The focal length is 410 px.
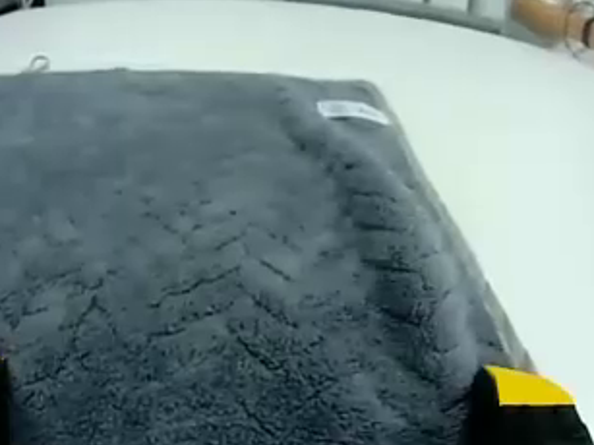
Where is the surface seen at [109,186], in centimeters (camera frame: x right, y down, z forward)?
(-8.8, -1.6, 17.8)

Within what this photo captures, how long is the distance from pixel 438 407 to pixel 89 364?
102 millimetres

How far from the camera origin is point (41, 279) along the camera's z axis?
0.126m

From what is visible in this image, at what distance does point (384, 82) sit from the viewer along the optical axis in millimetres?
381

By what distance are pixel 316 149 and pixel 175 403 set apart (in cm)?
15.1

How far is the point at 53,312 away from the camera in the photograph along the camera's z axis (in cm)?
11.7

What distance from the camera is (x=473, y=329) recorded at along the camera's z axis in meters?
0.128

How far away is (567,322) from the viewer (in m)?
0.145

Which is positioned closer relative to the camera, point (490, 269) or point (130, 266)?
point (130, 266)

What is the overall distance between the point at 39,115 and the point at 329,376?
25.1 cm

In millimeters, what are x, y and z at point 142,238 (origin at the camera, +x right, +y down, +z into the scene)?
(-60, 7, 152)

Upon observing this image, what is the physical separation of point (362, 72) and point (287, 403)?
37.0 cm

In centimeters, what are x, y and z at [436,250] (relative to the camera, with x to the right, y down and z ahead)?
(5.4, 1.1, 15.3)

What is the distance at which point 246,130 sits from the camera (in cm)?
23.4

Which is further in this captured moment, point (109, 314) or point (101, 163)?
point (101, 163)

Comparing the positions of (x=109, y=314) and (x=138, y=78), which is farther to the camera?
(x=138, y=78)

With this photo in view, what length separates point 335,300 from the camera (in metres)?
0.137

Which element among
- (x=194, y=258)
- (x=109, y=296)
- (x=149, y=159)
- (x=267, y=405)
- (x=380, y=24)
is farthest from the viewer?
(x=380, y=24)

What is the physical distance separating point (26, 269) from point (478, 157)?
0.894 feet

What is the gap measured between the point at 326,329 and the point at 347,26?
0.643 metres

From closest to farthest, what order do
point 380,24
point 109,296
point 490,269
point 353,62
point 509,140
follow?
point 109,296 < point 490,269 < point 509,140 < point 353,62 < point 380,24

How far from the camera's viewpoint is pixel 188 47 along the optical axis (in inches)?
17.42

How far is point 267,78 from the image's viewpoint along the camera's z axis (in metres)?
0.305
